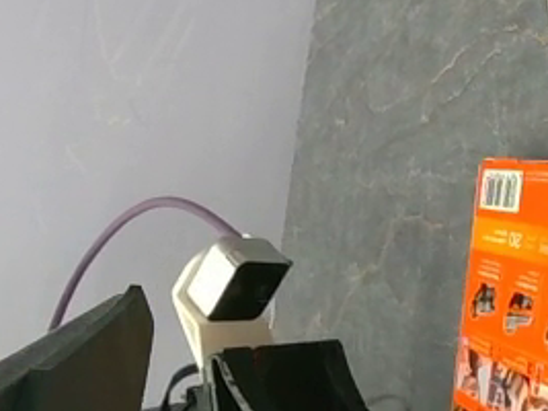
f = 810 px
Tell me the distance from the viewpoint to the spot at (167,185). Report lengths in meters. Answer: 0.853 m.
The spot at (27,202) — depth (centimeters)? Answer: 83.0 cm.
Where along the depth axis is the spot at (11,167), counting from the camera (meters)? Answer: 0.820 m.
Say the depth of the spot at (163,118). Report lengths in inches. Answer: 33.1 in.
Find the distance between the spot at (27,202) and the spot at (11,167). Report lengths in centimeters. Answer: 3.7 cm.
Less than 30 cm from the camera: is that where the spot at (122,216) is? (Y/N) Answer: N.
